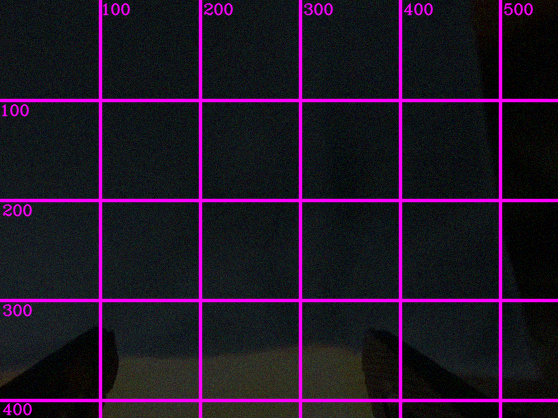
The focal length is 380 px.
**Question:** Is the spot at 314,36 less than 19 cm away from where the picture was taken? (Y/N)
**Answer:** Y.

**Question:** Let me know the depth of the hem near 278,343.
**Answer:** The depth is 19.1 cm.

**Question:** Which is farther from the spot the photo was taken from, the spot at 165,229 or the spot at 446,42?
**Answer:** The spot at 165,229 is further away.

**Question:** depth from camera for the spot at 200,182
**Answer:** Approximately 13.7 cm.

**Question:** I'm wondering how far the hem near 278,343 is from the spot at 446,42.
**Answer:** Looks like 15.0 cm.

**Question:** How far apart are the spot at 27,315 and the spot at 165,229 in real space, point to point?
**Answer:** That's roughly 13.6 cm.

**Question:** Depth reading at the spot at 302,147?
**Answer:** 12.3 cm.

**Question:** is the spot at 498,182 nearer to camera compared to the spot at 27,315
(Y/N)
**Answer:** Y.

